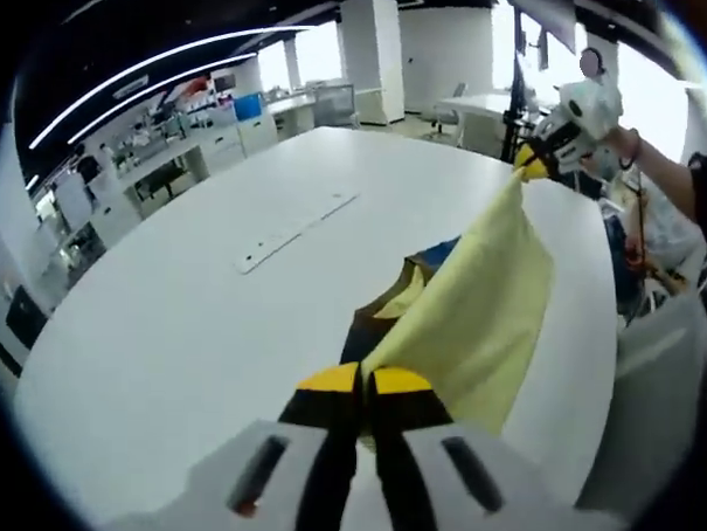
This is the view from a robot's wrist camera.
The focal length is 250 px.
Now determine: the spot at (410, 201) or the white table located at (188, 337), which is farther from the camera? The spot at (410, 201).
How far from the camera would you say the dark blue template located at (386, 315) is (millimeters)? 298 mm.
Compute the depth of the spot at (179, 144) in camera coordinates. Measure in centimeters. 206.8 cm.
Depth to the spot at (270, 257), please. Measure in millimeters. 407 mm.
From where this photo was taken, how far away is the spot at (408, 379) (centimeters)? 9.8 cm.
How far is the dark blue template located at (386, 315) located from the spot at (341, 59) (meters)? 5.926 m.
